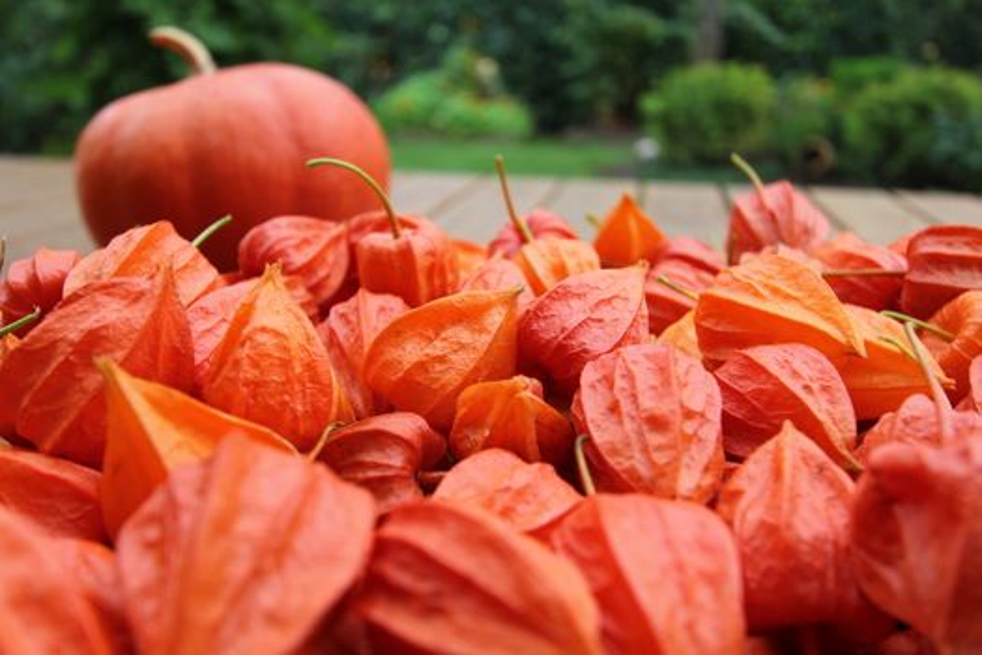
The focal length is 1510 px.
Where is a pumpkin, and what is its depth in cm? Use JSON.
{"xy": [225, 152], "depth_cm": 71.2}
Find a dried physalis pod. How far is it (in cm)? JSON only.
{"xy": [792, 534], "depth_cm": 40.8}
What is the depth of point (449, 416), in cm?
45.2
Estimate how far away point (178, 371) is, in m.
0.440
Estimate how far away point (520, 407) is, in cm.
43.5
